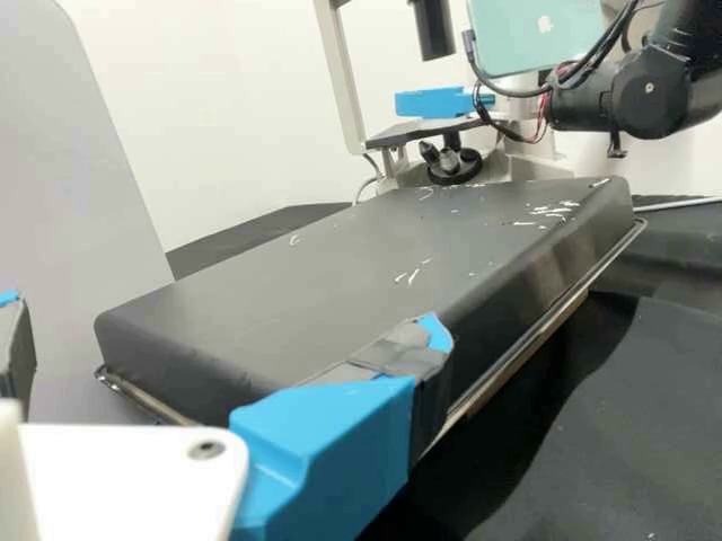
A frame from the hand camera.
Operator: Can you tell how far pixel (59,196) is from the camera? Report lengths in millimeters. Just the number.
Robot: 364
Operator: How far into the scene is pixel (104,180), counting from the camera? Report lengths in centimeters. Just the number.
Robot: 38.8
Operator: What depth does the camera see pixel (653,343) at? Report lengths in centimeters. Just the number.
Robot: 34.4
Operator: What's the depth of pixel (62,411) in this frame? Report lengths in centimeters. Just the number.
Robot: 36.2
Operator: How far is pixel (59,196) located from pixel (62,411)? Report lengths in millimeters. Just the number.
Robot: 153
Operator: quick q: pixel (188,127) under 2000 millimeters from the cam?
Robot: yes
